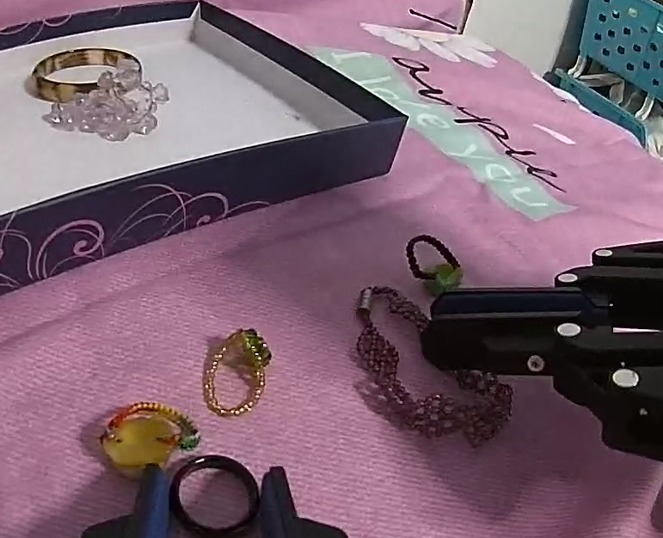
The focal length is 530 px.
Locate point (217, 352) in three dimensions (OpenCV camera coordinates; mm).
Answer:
(-33, 24, 149)

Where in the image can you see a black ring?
(214, 504)

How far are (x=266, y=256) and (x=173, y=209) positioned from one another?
37 mm

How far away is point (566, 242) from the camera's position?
257mm

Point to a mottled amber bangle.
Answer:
(83, 74)

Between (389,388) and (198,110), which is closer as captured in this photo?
(389,388)

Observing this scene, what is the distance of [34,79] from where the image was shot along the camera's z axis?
236 millimetres

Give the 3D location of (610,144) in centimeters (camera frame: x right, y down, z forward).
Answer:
(24.9, -11.5, 41.1)

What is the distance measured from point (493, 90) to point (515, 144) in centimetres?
9.4

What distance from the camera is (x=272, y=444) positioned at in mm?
134

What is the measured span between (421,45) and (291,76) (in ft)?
0.74

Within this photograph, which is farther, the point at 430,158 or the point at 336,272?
the point at 430,158

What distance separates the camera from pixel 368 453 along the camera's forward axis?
14.0 cm

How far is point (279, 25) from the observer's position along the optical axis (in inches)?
14.58

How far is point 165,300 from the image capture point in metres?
0.16

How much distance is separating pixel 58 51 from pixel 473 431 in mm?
291

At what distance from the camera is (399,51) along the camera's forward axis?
0.41 m

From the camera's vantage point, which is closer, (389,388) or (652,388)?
(652,388)

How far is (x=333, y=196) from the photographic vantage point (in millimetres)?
228
